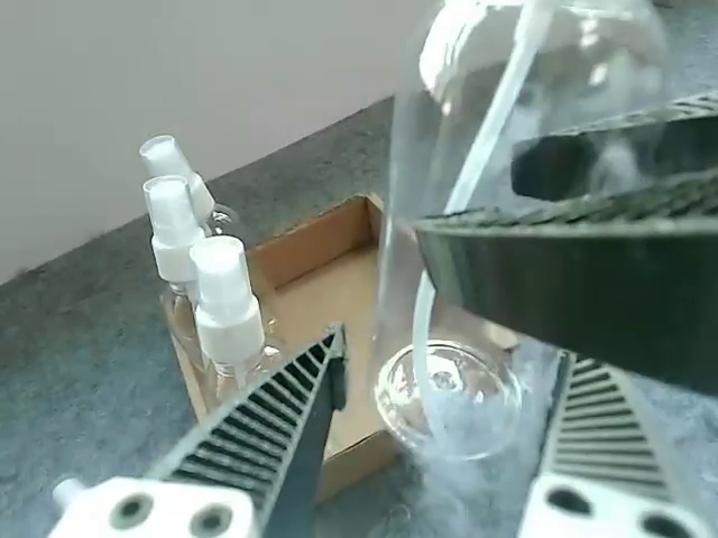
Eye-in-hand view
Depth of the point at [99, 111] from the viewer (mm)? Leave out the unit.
389
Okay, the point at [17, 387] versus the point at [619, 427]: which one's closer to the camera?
point at [619, 427]
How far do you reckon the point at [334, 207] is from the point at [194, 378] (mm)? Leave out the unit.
142
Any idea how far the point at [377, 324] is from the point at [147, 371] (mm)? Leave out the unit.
150
